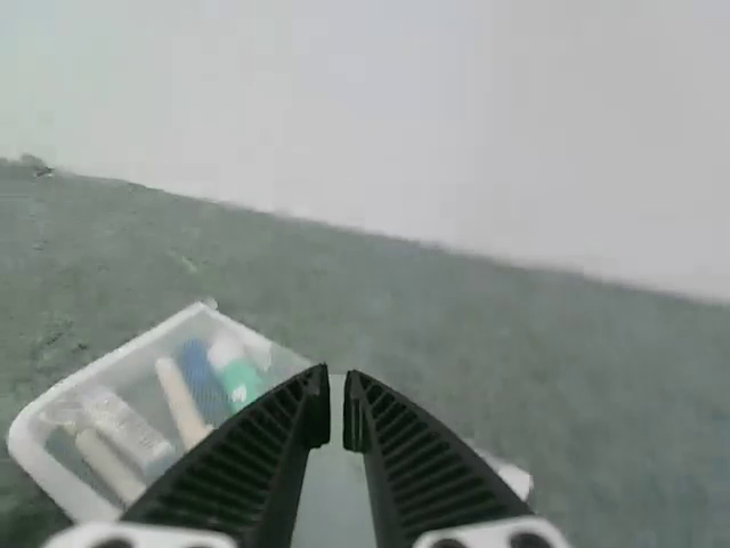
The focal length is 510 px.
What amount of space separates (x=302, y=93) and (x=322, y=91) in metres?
0.018

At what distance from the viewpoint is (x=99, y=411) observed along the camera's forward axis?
10.25 inches

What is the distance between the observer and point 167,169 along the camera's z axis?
502 millimetres

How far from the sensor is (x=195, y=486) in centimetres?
9.3

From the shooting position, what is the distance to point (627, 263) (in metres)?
0.435

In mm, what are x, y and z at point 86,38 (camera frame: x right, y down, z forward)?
(-258, -211, 459)

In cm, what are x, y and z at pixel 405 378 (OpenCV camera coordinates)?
(1.8, 6.3, 31.0)

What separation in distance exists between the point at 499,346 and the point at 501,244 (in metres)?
0.141

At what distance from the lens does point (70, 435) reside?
24.9 cm

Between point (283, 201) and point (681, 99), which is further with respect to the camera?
point (283, 201)

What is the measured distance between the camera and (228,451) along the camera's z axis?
4.08 inches

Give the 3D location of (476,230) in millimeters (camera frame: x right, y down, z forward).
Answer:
(92, -41, 467)

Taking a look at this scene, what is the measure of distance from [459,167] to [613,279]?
0.163 meters

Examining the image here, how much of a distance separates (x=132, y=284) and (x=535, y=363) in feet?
0.943

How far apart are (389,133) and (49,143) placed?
1.143 ft

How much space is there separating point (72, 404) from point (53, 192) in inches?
12.07

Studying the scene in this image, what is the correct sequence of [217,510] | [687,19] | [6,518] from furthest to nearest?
1. [687,19]
2. [6,518]
3. [217,510]

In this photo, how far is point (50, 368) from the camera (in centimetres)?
29.0

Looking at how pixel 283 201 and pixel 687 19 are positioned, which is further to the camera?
pixel 283 201

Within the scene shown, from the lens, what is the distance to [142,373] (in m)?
0.287

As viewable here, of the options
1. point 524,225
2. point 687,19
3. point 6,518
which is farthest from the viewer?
point 524,225

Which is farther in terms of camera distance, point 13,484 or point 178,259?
point 178,259

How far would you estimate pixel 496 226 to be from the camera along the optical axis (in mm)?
460
